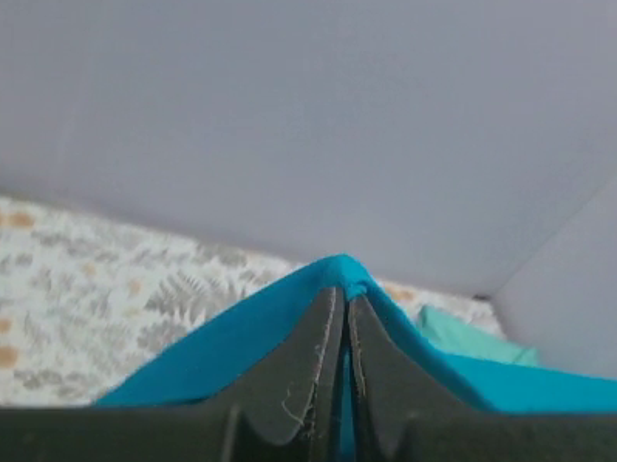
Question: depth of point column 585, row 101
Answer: 0.877 m

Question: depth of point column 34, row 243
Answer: 0.762 m

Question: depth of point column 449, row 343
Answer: 0.950 m

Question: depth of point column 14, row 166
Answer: 0.787 m

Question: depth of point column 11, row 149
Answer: 0.768 m

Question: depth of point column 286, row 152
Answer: 0.846 m

